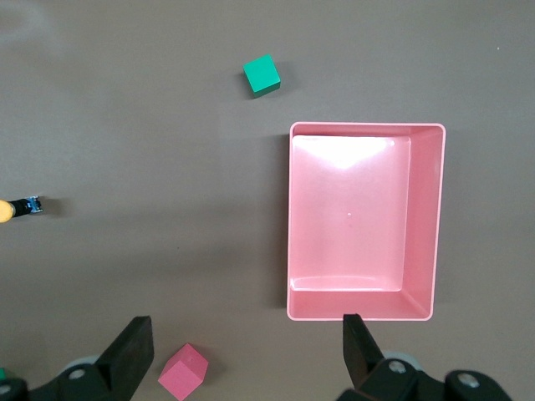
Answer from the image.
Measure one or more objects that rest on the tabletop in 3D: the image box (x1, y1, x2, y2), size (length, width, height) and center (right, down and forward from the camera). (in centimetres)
- green cube: [243, 54, 281, 98]; [5.4, 5.1, 4.4]; [-0.9, -21.4, 56.5] cm

